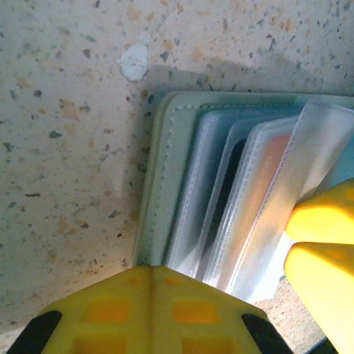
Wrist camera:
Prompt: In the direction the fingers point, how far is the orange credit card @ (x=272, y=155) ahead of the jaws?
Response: 1.7 cm

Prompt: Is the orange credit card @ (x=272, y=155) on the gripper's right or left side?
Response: right

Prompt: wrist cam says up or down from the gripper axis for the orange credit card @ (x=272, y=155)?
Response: up

